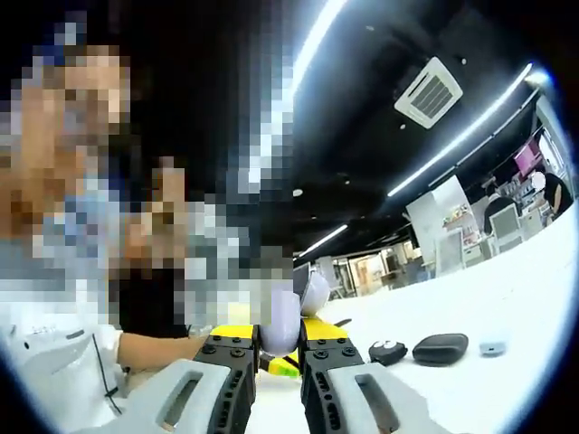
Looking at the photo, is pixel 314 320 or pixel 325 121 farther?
pixel 325 121

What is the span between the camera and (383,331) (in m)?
0.380

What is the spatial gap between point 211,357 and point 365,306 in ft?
2.983

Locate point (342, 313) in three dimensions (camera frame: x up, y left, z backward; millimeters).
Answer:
(-402, -286, -812)

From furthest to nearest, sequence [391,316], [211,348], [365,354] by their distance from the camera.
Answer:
1. [391,316]
2. [365,354]
3. [211,348]

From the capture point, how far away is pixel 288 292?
0.096 metres

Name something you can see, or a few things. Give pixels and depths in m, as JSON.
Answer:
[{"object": "pale lilac earbud case", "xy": [288, 316], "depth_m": 0.089}]

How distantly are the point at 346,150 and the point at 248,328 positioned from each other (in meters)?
2.875

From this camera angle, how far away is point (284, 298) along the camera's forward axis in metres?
0.093

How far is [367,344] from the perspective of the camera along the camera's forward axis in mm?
336

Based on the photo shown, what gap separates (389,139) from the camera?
230.8 cm

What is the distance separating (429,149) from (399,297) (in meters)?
3.257

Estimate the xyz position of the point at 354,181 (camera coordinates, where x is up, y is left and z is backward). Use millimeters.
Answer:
(876, -1331, -3281)

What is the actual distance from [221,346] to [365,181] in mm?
3742

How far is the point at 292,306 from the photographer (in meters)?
0.092

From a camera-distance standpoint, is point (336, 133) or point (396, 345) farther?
point (336, 133)

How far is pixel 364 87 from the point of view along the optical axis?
151.4 cm

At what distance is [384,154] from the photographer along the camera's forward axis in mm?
2620
